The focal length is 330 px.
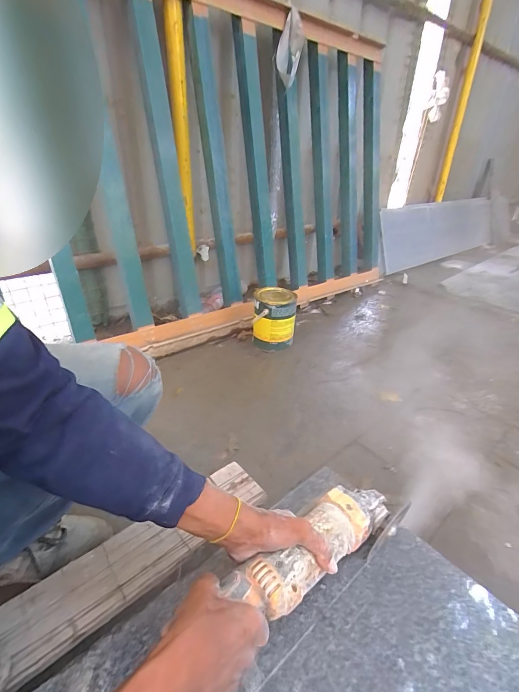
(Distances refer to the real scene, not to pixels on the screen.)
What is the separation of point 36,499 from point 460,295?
2.076 m

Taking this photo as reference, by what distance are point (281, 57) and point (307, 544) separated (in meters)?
1.434

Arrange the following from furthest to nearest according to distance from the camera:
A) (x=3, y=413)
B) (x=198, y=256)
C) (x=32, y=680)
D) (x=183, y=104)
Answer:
(x=198, y=256) > (x=183, y=104) > (x=32, y=680) > (x=3, y=413)

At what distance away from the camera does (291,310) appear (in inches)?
47.96

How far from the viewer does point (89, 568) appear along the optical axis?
0.472 m

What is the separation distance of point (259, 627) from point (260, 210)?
1.349 metres

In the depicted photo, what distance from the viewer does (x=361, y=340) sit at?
1.416 metres

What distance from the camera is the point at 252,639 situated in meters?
0.312

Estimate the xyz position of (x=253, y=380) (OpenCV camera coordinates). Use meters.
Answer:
(-0.020, 0.117, 1.140)

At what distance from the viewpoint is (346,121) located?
153.7 cm

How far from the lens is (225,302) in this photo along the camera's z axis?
1.504 metres

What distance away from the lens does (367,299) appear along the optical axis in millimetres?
1801

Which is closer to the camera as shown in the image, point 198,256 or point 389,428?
point 389,428

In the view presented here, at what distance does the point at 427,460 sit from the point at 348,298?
1.119 meters

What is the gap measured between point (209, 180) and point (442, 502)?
1.284 meters

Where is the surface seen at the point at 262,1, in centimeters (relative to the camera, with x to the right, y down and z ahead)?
(1.0, -110.6, 107.0)

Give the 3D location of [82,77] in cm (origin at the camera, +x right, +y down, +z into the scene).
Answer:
(-44.9, -68.3, 84.8)

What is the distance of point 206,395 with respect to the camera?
1057mm

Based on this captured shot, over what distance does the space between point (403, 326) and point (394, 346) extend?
7.85 inches

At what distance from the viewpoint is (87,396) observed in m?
0.321

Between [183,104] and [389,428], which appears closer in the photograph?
[389,428]

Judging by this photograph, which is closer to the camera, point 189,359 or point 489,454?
point 489,454

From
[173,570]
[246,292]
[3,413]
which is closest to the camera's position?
[3,413]
